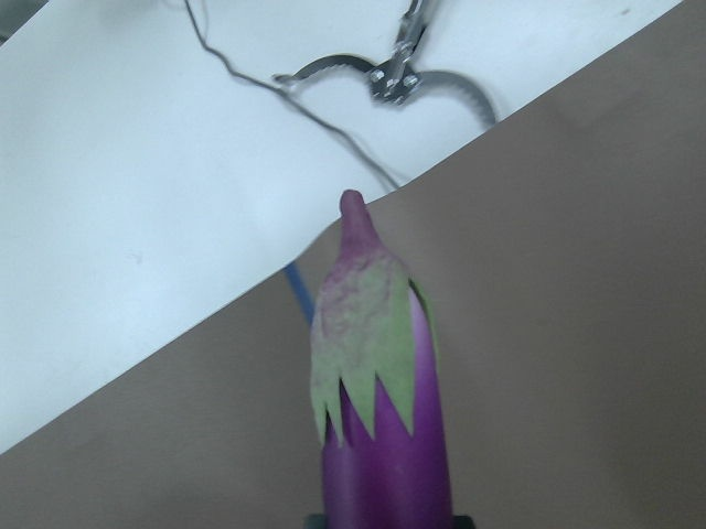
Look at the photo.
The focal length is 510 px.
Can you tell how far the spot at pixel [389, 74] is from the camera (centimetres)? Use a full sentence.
The spot at pixel [389, 74] appears at a camera distance of 36.5 centimetres.
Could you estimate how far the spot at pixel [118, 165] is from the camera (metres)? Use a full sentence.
The camera sees the spot at pixel [118, 165] at a depth of 0.471 metres.
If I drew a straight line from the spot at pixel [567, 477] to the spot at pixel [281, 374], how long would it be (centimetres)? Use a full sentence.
The distance from the spot at pixel [567, 477] to the spot at pixel [281, 374] is 16.6 centimetres.
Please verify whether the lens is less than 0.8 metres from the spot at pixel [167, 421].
Yes
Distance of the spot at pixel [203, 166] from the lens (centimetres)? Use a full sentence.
The spot at pixel [203, 166] appears at a camera distance of 42.4 centimetres.
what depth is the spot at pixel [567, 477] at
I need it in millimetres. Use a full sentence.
Seen from the camera, the spot at pixel [567, 477] lies at a depth of 242 millimetres.
